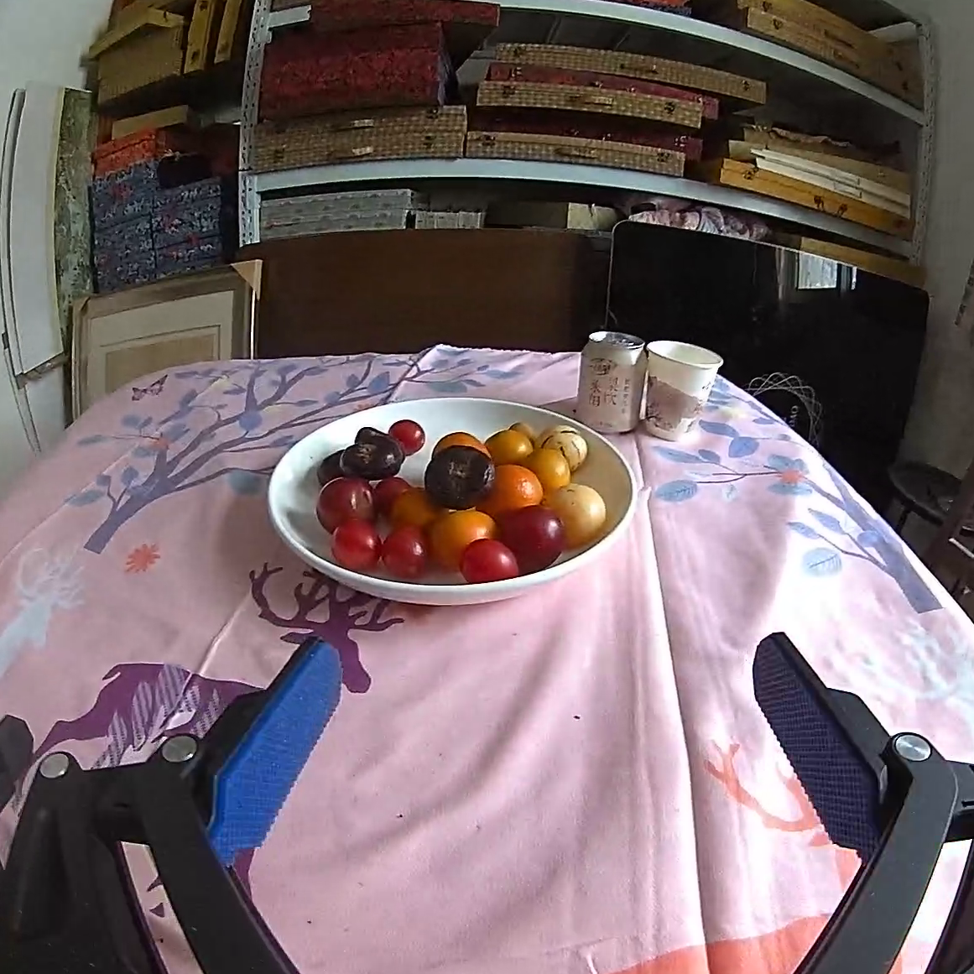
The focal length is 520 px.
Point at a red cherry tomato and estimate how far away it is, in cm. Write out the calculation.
Position in the image: (487, 560)
Edge pixels: (460, 564), (513, 555)
Apparent size = sqrt((513 - 460)**2 + (564 - 555)**2) = 54 px
Actual size ~ 2.9 cm
Depth = focal length * actual size / apparent size = 520 * 2.9 / 54 = 27.9 cm
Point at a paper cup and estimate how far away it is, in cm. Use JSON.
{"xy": [682, 371], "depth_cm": 45.5}
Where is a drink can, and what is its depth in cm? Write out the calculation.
Position in the image: (612, 356)
Edge pixels: (580, 379), (643, 386)
Apparent size = sqrt((643 - 580)**2 + (386 - 379)**2) = 63 px
Actual size ~ 6.0 cm
Depth = focal length * actual size / apparent size = 520 * 6.0 / 63 = 49.5 cm
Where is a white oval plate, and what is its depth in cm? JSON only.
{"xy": [295, 488], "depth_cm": 34.5}
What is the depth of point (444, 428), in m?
0.454
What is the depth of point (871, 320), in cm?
116.1
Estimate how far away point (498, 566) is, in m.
0.269
